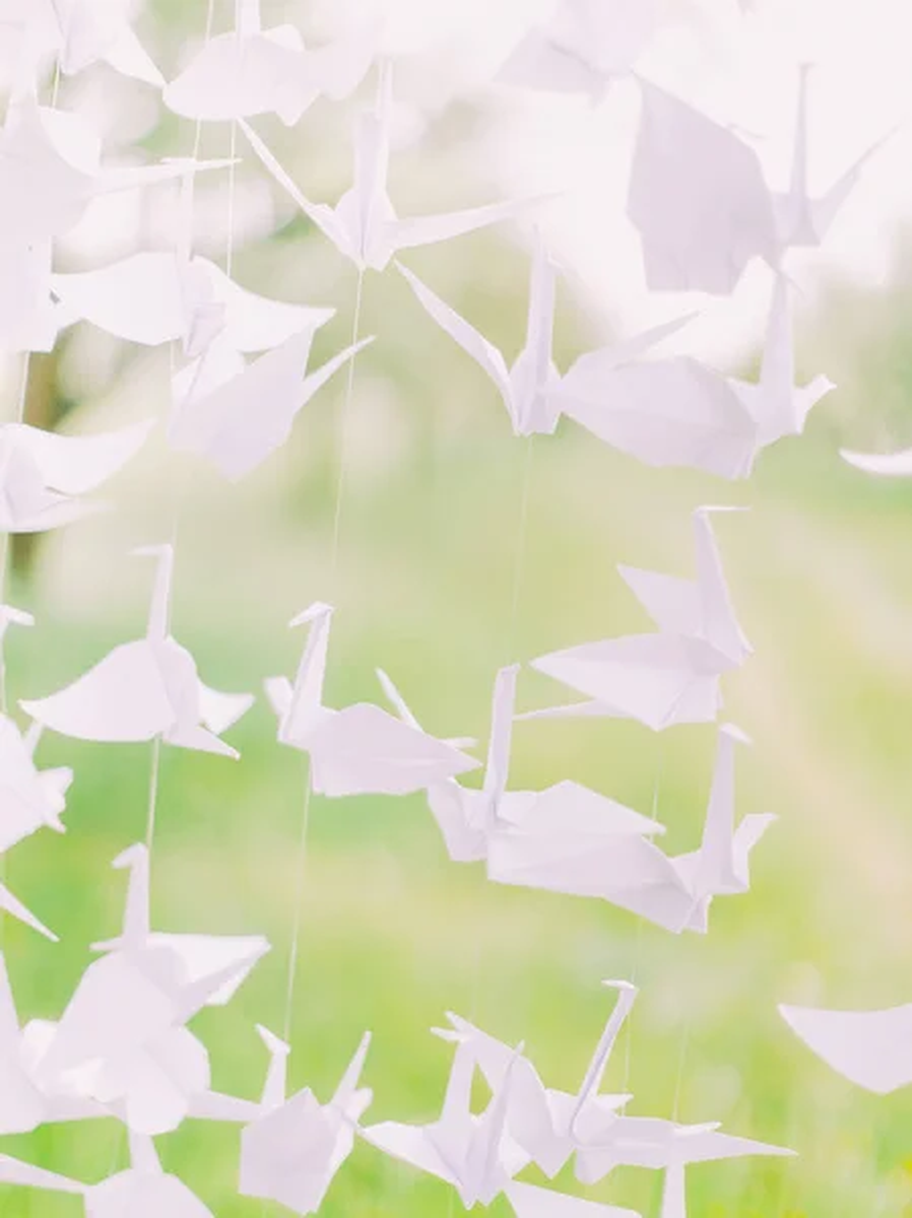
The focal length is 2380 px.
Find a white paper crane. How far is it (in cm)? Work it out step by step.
Pixel: (372, 204)
Endpoints: (244, 132), (508, 218)
Apparent span = √((508 − 244)² + (218 − 132)²) = 278 px
Physical span ≈ 11.5 cm
Depth = focal length × physical span ÷ apparent span = 2380 × 11.5 ÷ 278 = 98.5 cm
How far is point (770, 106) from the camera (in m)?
1.310
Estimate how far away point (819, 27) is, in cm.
126.2
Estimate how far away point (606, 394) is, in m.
0.955
